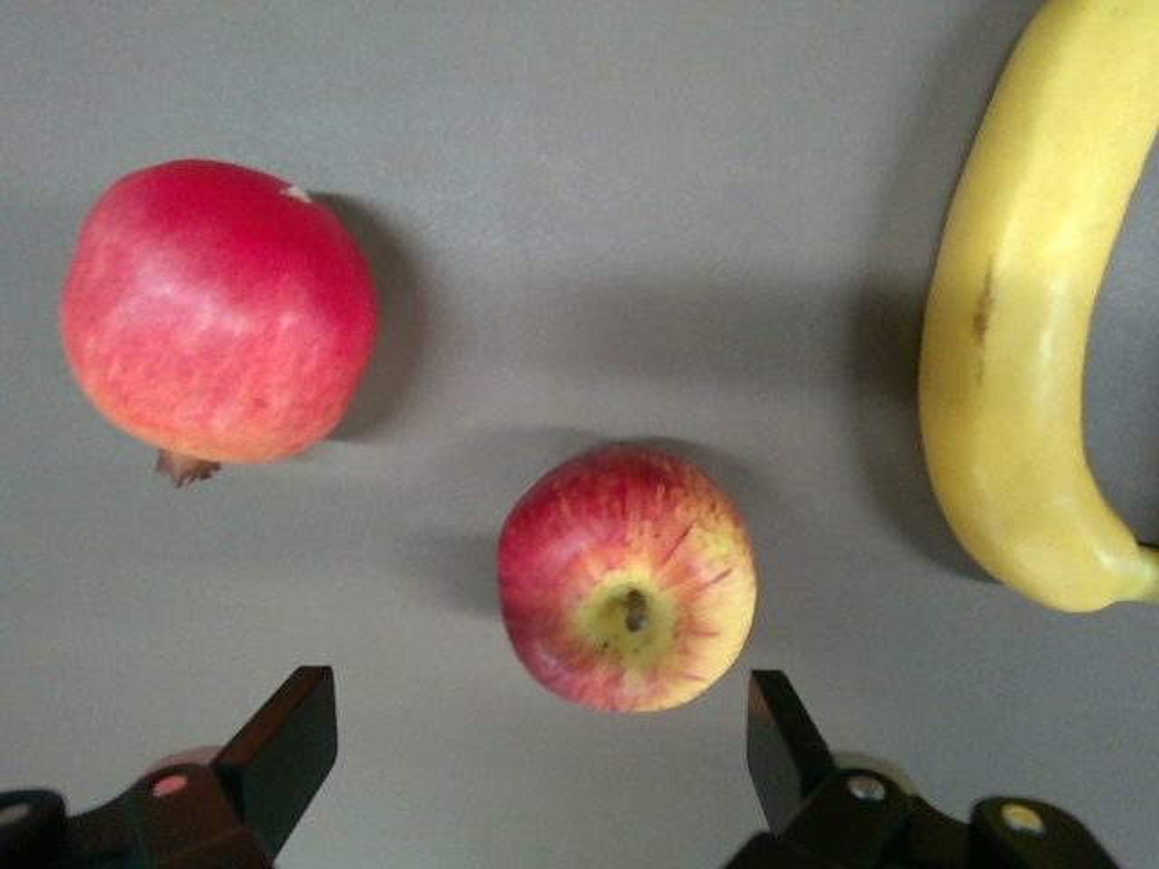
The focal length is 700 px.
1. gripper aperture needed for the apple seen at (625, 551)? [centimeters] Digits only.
6.7
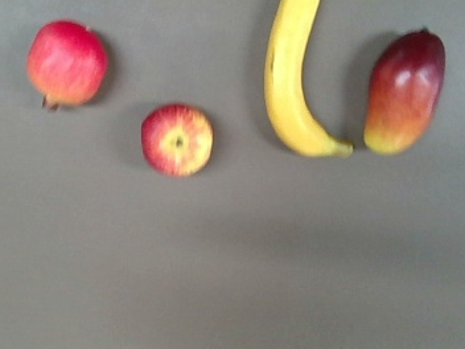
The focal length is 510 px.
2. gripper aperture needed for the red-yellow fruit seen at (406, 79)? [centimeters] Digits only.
6.3
